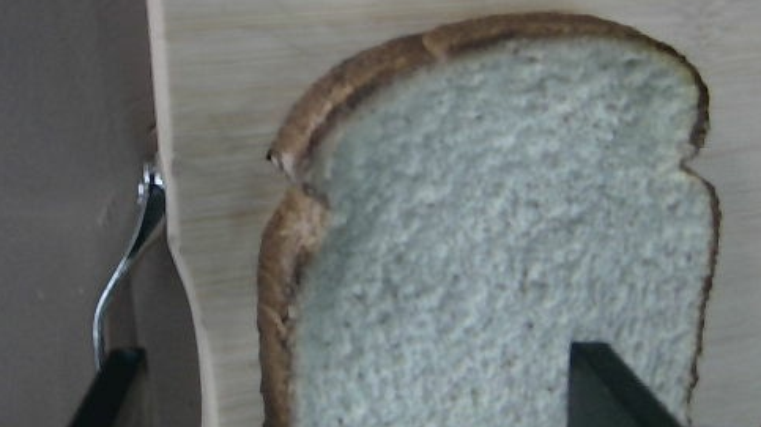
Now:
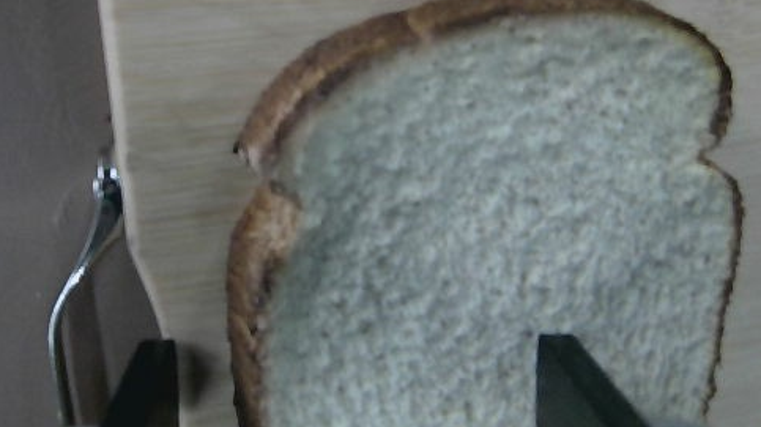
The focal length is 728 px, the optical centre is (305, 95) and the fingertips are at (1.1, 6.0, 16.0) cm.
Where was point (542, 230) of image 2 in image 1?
[542, 230]
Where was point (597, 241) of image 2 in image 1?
[591, 241]
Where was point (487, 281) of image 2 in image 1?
[493, 276]
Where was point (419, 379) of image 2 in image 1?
[431, 367]
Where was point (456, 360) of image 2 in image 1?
[464, 349]
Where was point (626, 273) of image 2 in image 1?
[616, 270]
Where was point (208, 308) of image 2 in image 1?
[240, 300]
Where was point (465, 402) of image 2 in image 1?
[472, 389]
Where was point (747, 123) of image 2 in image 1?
[723, 136]
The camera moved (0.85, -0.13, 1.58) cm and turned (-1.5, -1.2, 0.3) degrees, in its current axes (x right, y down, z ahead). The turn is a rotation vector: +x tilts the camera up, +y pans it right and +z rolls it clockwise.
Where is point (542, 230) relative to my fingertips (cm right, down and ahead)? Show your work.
Match in image 1: (542, 230)
Lens distortion: small
With the camera's turn undone = (542, 230) rotated by (1.5, 1.2, -0.3) degrees = (559, 210)
Disparity in y = 210 − 230 = -20 px
Pixels from centre = 210 − 95 = 115 px
Depth = (focal length × move down − pixels from centre × move ahead) / disparity = (728 × (-0.13) − 115 × 1.58) / (-20) = (-94.64 − 181.7) / (-20) = -276.34 / (-20) = 13.8 cm
Right of the camera = (x − centre x) × depth / focal length = (542 − 305) × 13.8 / 728 = 4.5 cm
Down from the camera = (y − centre y) × depth / focal length = (230 − 95) × 13.8 / 728 = 2.6 cm
Offset = (right, down, depth) − fingertips = (4.5, 2.6, 13.8) − (1.1, 6.0, 16.0) = (3.4, -3.4, -2.2) cm
If I closed now, would that point be between the fingertips? no
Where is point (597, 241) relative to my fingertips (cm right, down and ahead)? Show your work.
Match in image 1: (591, 241)
Lens distortion: small
With the camera's turn undone = (591, 241) rotated by (1.5, 1.2, -0.3) degrees = (608, 221)
Disparity in y = 221 − 241 = -20 px
Pixels from centre = 221 − 95 = 126 px
Depth = (focal length × move down − pixels from centre × move ahead) / disparity = (728 × (-0.13) − 126 × 1.58) / (-20) = (-94.64 − 199.08) / (-20) = -293.72 / (-20) = 14.7 cm
Right of the camera = (x − centre x) × depth / focal length = (597 − 305) × 14.7 / 728 = 5.9 cm
Down from the camera = (y − centre y) × depth / focal length = (241 − 95) × 14.7 / 728 = 2.9 cm
Offset = (right, down, depth) − fingertips = (5.9, 2.9, 14.7) − (1.1, 6.0, 16.0) = (4.8, -3.1, -1.3) cm
If I closed now, would that point be between the fingertips? no
